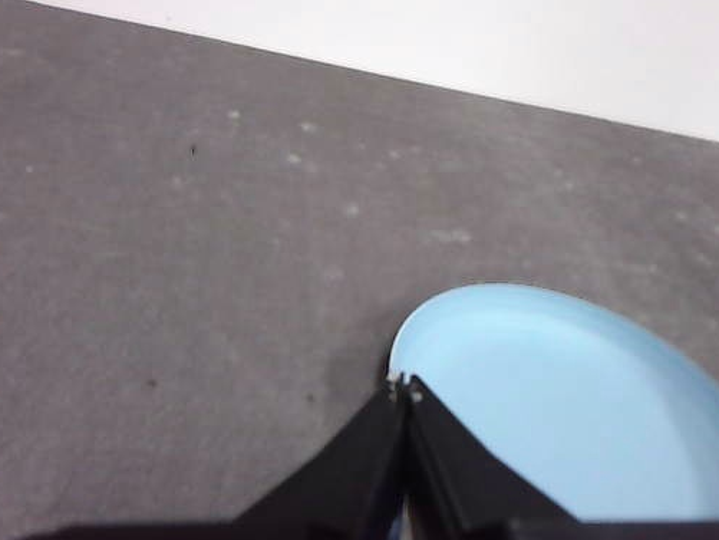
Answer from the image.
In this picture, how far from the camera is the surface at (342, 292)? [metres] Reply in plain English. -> Depth: 0.401 m.
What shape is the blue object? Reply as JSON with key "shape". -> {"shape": "round"}
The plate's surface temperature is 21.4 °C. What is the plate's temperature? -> 21.4 °C
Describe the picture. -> A light blue plate sits on a dark, speckled surface with a white area behind it, and dark gripper fingers reach in from the bottom edge.
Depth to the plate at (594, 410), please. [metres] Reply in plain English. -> Looks like 0.356 m.
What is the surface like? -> Dark grey-brown with pale specks
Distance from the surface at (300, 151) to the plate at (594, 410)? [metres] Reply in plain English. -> Somewhere around 0.321 m.
